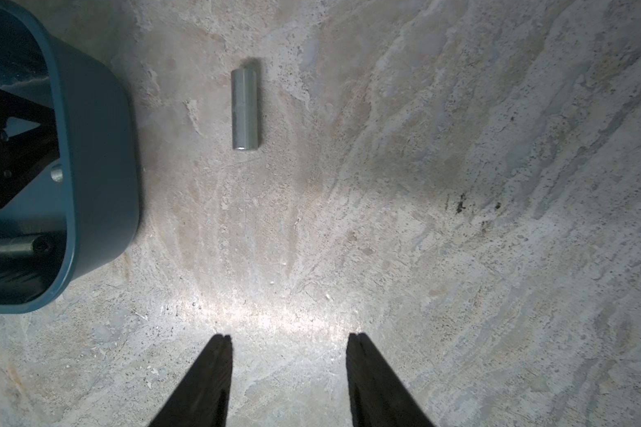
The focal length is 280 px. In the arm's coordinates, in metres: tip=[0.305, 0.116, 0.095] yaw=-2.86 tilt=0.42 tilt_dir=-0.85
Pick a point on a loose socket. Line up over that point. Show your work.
Loose socket: pixel (246, 109)
Spot straight below the gripper: (310, 261)
Gap right in the picture ≈ -0.040 m
Gap up in the picture ≈ 0.092 m
Picture right, in the arm's axes = (cos(yaw), sin(yaw)) = (cos(-2.86), sin(-2.86)) = (-0.961, -0.278)
Picture up, in the arm's axes = (-sin(yaw), cos(yaw)) = (0.278, -0.961)
Move = gap right * picture right + gap up * picture up = -0.040 * (-0.961, -0.278) + 0.092 * (0.278, -0.961) = (0.064, -0.077) m
Goal = tip + move = (0.305, 0.116) + (0.064, -0.077) = (0.369, 0.039) m
Length of the move = sqrt(0.064^2 + (-0.077)^2) = 0.100 m
Lined up to begin with (within 0.02 m)? 0.100 >= 0.02, so no
